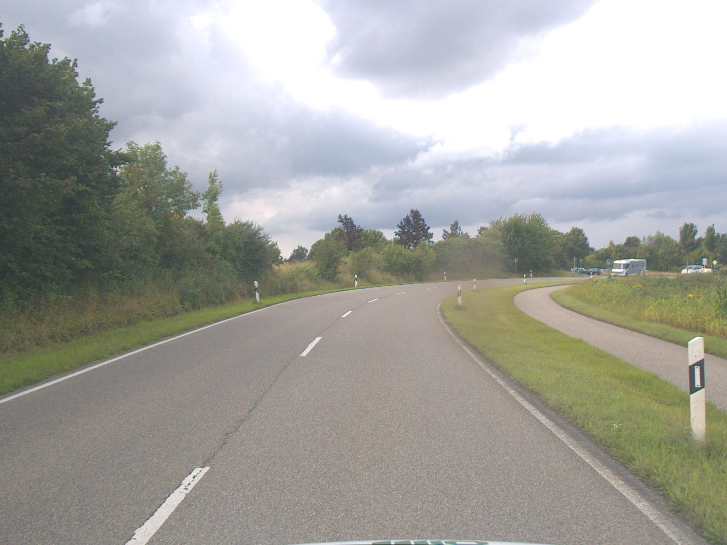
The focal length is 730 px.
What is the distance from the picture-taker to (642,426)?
286 inches

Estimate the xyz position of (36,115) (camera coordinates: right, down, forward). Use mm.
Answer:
(-7971, -3651, 18187)

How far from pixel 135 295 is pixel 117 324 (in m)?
5.07

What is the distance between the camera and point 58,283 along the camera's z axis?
21901 mm

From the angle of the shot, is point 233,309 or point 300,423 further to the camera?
point 233,309

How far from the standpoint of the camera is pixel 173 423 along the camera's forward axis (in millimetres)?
7787

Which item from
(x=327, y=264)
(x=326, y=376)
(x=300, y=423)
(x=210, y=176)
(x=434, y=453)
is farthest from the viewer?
(x=327, y=264)

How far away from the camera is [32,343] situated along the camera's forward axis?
1590 cm

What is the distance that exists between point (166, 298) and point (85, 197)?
5973mm

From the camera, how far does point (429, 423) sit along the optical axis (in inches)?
303

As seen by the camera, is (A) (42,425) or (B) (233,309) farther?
(B) (233,309)

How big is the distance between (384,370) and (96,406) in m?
4.78

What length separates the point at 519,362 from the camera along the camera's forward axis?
12.8 m

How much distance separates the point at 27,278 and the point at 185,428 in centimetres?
1183

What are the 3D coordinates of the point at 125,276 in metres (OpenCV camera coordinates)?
(-8.63, 0.13, 26.96)

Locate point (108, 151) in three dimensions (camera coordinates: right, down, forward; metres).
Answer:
(-7.25, -3.28, 21.18)

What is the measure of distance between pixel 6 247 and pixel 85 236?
292cm

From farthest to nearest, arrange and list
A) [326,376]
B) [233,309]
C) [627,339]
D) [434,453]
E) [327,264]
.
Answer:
1. [327,264]
2. [233,309]
3. [627,339]
4. [326,376]
5. [434,453]

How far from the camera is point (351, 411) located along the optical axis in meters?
8.39

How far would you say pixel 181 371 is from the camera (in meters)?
11.7

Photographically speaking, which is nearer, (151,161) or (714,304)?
(714,304)

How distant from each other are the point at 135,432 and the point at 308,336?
10.8 metres

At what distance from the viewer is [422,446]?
263 inches
